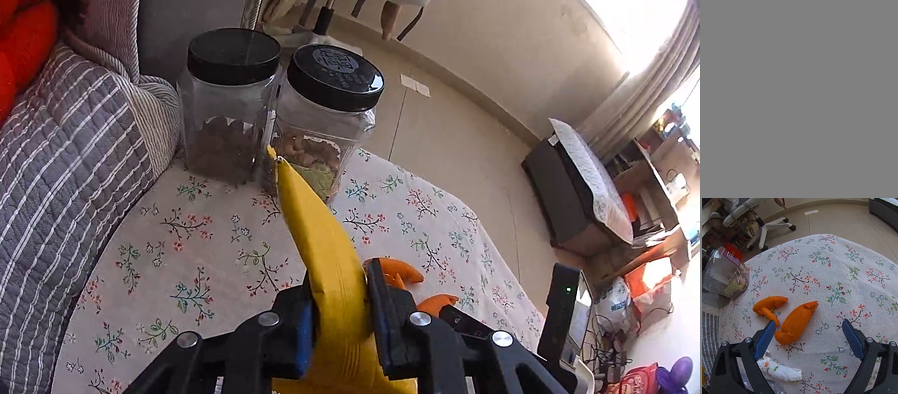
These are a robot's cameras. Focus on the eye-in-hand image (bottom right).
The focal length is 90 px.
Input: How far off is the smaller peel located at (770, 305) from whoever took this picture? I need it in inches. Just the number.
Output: 6.1
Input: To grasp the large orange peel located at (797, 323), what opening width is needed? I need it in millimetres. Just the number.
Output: 31
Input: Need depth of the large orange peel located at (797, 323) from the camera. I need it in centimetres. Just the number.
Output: 12.8
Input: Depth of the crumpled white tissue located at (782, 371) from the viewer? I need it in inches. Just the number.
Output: 4.2
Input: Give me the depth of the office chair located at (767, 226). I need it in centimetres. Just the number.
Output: 62.9
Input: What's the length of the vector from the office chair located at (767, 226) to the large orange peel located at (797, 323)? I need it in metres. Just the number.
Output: 0.946
